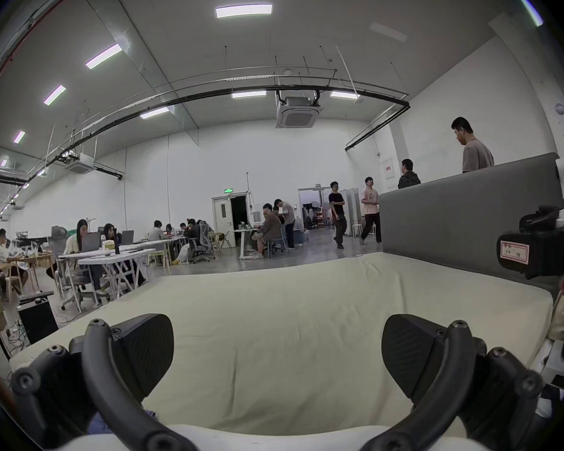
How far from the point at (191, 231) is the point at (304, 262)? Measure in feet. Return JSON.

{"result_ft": 9.6}

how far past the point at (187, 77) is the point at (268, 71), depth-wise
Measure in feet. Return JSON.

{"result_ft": 1.9}

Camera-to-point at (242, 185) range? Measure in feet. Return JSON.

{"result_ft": 23.6}

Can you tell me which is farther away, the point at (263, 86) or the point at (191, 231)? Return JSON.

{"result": "point at (191, 231)"}

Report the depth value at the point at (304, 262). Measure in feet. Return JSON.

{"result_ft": 12.3}

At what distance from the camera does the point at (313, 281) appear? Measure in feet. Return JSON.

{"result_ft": 3.4}

